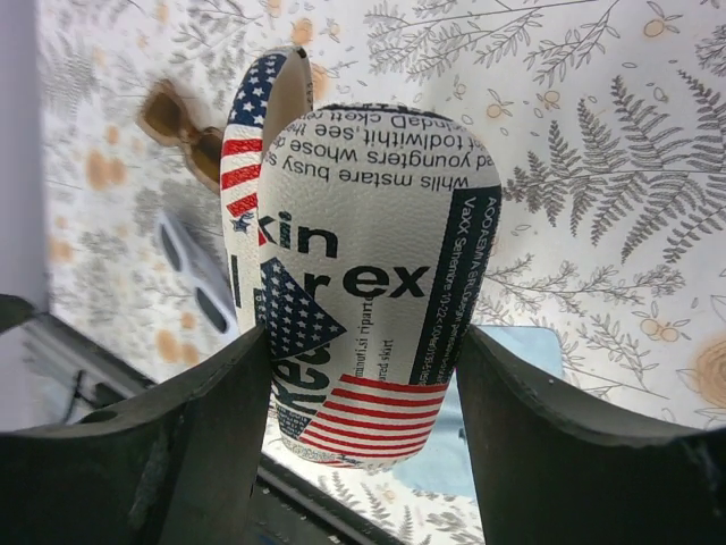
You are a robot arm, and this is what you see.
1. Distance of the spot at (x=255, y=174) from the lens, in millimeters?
108mm
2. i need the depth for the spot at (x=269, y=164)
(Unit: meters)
0.097m
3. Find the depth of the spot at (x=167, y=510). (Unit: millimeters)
69mm
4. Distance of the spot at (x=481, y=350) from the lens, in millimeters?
116mm
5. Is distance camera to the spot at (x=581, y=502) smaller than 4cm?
no
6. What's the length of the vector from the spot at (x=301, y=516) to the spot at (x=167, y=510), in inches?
16.5in
